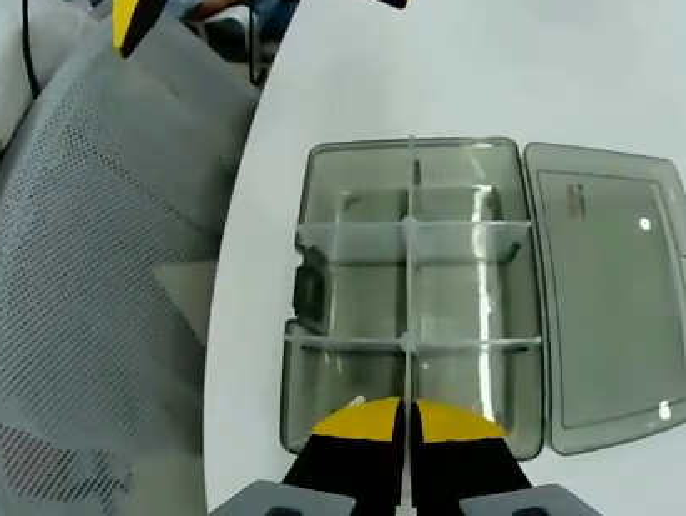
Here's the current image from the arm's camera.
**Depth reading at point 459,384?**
Close to 17.2 cm.

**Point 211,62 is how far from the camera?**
Estimated at 25.5 cm.

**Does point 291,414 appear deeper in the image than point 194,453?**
No

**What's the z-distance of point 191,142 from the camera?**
Depth: 25.9 cm.

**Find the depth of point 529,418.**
I'd say 13.4 cm.

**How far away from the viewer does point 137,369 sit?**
Somewhere near 21.6 cm.

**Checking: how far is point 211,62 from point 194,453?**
approx 32.0 cm

